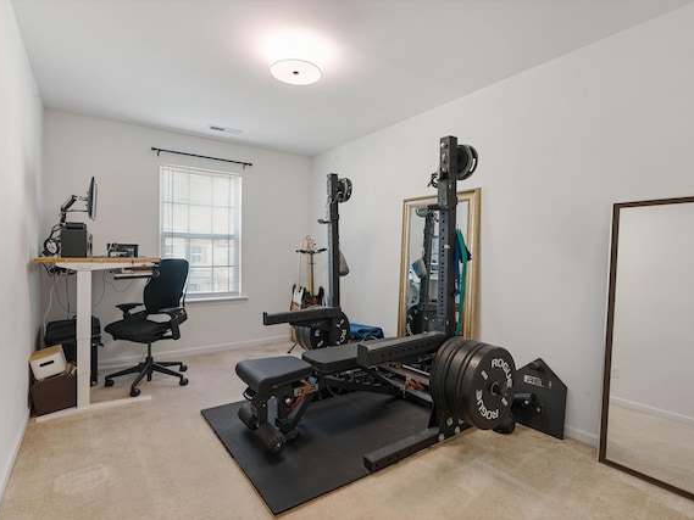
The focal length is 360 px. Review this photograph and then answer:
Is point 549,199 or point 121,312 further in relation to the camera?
point 121,312

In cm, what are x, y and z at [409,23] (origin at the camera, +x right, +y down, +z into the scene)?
(39, -148, 224)

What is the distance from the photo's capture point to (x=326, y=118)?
3833 millimetres

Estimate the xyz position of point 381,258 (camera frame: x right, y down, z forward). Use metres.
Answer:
(0.39, -0.01, 4.18)

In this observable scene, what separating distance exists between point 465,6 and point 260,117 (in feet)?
7.69

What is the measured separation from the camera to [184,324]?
4.34m

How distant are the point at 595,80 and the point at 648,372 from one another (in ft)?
6.33

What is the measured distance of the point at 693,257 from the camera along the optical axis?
211 cm

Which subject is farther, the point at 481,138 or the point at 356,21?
the point at 481,138

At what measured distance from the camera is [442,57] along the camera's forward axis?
8.63 ft

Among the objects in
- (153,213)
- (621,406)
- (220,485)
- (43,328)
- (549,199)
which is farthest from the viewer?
(153,213)

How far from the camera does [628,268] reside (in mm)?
2321

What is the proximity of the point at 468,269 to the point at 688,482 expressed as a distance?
183 cm

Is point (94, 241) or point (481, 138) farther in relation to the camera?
point (94, 241)

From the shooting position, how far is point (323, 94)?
3239mm

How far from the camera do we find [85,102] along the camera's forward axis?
338 centimetres

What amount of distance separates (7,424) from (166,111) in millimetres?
2962

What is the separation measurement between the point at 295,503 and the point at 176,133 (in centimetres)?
413

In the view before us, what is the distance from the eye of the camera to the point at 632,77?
2.32 meters

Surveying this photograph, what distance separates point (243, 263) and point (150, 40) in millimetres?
2873

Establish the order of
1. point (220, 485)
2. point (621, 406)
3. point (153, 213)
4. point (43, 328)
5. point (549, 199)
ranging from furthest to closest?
point (153, 213) > point (43, 328) > point (549, 199) > point (621, 406) > point (220, 485)

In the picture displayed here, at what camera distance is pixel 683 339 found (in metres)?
2.11

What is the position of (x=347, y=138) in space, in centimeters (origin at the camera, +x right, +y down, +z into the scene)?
(-1, -155, 452)
